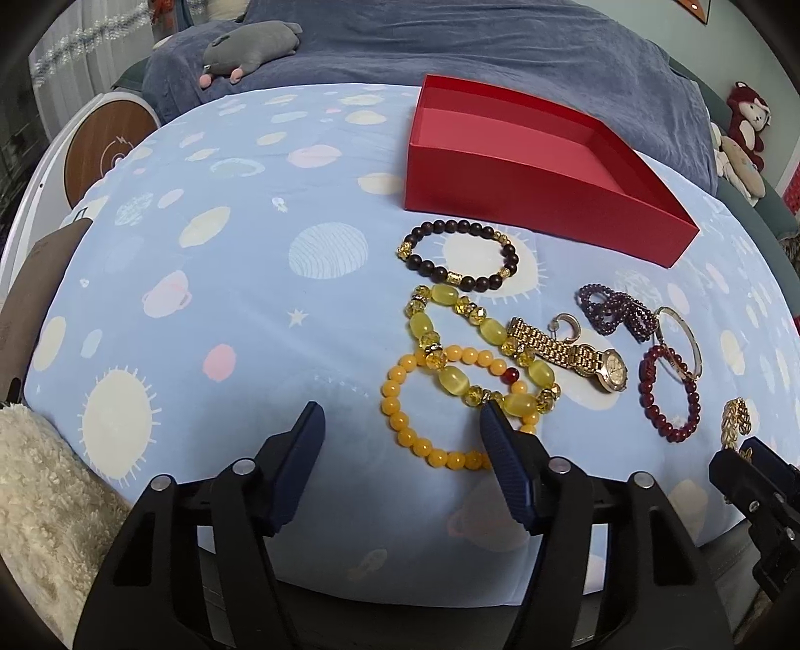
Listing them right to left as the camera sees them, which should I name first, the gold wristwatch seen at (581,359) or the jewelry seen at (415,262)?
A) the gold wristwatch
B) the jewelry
A

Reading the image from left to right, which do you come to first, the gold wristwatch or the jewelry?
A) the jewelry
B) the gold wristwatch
A

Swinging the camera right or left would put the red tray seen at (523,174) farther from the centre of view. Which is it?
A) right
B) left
B

